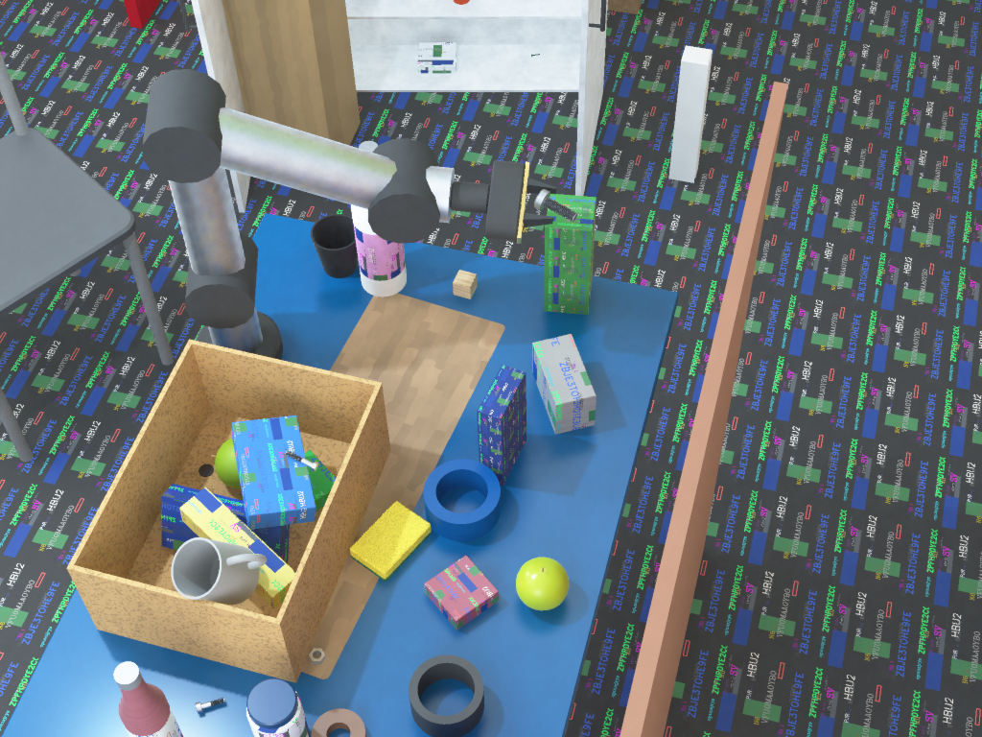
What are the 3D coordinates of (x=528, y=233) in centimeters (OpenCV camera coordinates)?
(9.3, -32.9, 359.3)

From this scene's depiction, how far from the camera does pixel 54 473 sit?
3.190 m

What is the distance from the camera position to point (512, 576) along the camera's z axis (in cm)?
210.3

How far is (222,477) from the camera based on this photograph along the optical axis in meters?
2.156

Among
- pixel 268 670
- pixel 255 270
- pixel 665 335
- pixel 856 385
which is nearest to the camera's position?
pixel 268 670

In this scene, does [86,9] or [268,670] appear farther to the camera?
[86,9]

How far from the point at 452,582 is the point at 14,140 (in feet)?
5.465

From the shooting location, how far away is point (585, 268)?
2.305 meters

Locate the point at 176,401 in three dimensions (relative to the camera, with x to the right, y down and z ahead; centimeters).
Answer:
(-45.9, 4.8, 215.0)

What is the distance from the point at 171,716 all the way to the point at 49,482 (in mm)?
1433

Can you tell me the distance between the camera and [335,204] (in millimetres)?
3666

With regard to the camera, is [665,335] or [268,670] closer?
[268,670]

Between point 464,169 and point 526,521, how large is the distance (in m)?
1.740

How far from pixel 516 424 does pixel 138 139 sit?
6.691 feet

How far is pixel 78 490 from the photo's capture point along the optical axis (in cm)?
316.2

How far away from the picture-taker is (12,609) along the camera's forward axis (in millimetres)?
2989

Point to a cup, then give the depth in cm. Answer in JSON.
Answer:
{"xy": [336, 245], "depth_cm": 247.2}

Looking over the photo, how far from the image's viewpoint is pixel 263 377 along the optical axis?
2.172 metres
